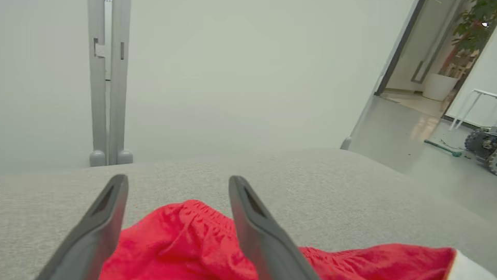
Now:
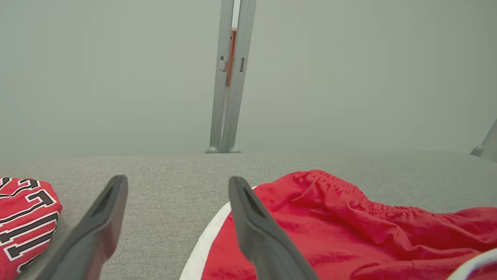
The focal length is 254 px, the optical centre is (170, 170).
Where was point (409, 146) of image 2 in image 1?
[292, 141]
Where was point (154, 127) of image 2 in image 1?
[14, 129]
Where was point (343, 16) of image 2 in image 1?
[230, 4]
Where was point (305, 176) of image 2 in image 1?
[178, 213]
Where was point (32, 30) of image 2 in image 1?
out of view
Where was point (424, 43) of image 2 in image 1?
[304, 41]
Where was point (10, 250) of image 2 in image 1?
out of view
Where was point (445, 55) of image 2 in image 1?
[322, 54]
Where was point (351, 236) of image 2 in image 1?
out of view
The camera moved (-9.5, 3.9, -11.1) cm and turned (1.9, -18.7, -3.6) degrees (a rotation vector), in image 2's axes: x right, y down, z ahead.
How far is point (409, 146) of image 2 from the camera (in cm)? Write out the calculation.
In image 1: (292, 141)
Lens distortion: too large to triangulate
Estimated depth: about 81.9 cm
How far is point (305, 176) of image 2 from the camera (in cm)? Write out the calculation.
In image 1: (178, 213)
Lens distortion: small
Without the rotation = (178, 213) rotated by (-1.9, 18.7, 3.6) degrees = (262, 228)
Shift in y = 228 - 176 = 52 px
Pixels from centre = 228 - 170 = 58 px
Depth = (focal length * move down - pixels from centre * move ahead) / shift = (254 * 3.9 - 58 * (-11.1)) / 52 = (990.6 - (-643.8)) / 52 = 1634.4 / 52 = 31.4 cm
